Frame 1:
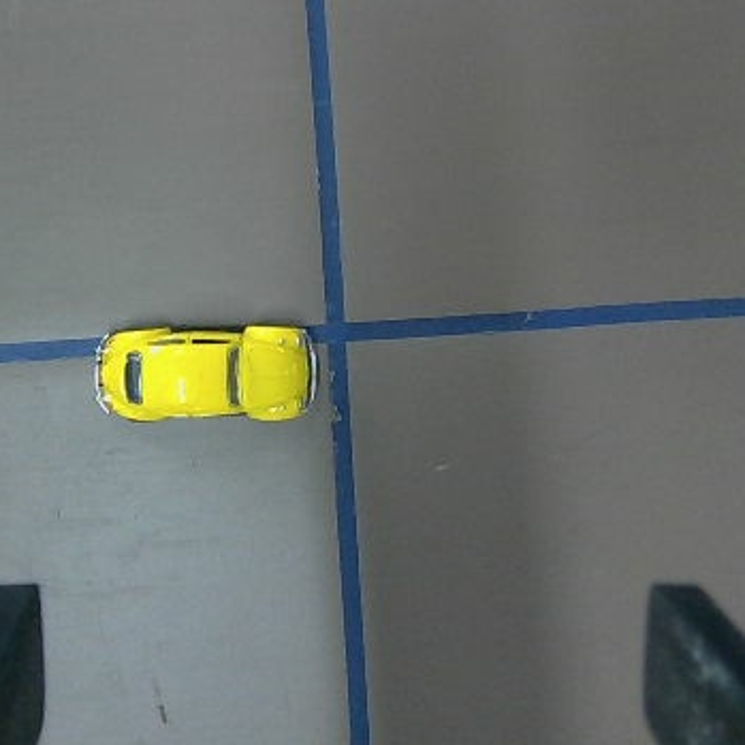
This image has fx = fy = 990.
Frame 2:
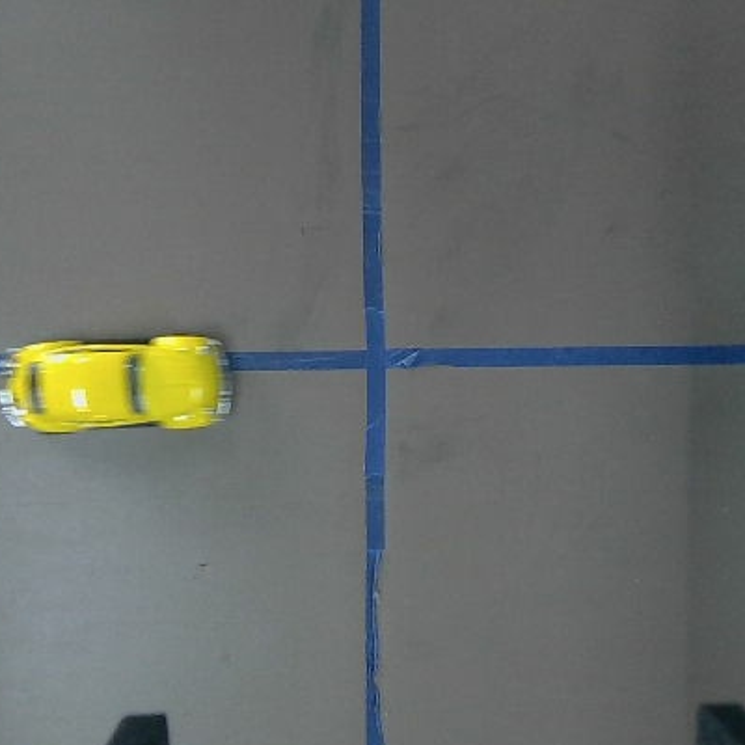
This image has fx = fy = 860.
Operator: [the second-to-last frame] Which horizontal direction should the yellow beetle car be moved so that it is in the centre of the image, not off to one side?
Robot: Right.
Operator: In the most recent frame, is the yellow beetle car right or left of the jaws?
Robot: Left.
